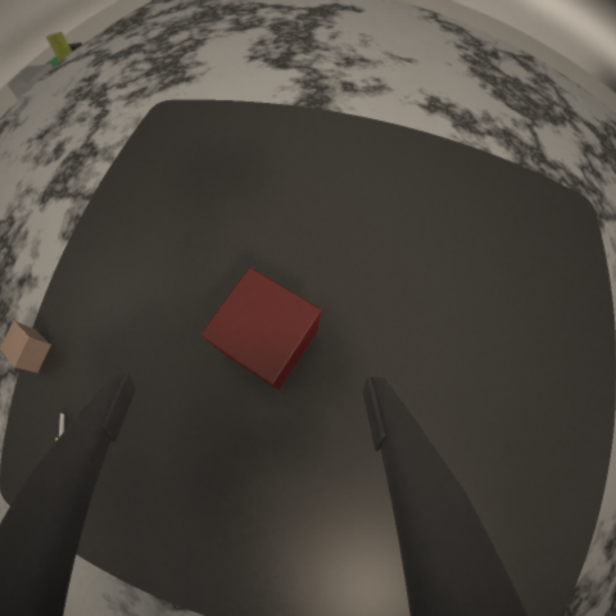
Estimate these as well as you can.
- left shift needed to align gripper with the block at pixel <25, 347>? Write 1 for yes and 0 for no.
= 1
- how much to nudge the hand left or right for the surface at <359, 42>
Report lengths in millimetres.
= 113 right
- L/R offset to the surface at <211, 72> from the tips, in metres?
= 0.069 left
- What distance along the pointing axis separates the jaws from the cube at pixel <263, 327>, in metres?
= 0.039
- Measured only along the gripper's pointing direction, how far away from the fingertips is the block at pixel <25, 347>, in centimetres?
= 4.8
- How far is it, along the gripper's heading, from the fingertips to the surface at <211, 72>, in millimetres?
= 317
